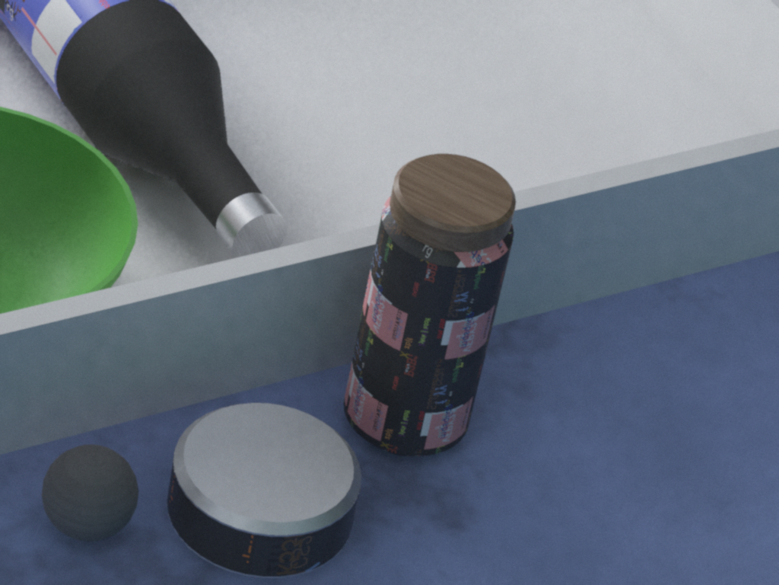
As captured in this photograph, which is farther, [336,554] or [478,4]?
[478,4]

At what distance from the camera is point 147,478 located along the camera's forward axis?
4.588 ft

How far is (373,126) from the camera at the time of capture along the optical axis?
1627mm

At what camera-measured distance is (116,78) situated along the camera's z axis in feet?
4.98

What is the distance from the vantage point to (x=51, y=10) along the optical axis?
5.111 ft

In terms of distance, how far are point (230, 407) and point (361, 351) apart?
0.07 m

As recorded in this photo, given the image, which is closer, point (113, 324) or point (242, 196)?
point (113, 324)

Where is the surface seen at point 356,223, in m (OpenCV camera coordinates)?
(-0.017, -0.035, 1.561)

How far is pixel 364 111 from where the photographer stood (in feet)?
5.37

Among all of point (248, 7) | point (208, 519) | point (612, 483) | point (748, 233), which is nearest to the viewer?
point (208, 519)

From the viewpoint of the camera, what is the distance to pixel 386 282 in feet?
4.52

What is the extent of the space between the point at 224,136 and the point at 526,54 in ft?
0.81

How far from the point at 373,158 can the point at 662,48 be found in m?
0.21

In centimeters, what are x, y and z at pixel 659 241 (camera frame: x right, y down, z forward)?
(13.7, -2.6, 154.7)

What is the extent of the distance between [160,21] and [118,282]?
0.455 feet

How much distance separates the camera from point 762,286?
62.18 inches

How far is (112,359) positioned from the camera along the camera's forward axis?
4.568 ft
